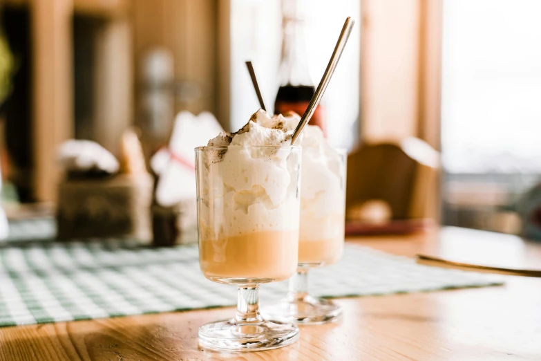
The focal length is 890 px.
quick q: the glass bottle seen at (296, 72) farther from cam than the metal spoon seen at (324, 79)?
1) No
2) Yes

2

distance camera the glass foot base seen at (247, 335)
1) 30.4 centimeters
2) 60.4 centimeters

2

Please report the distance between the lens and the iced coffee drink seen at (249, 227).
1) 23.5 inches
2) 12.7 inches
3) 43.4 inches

1

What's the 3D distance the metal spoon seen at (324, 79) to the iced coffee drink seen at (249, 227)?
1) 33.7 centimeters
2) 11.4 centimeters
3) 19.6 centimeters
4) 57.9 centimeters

2

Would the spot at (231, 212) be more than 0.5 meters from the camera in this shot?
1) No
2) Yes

2

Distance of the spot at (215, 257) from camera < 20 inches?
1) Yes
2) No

2

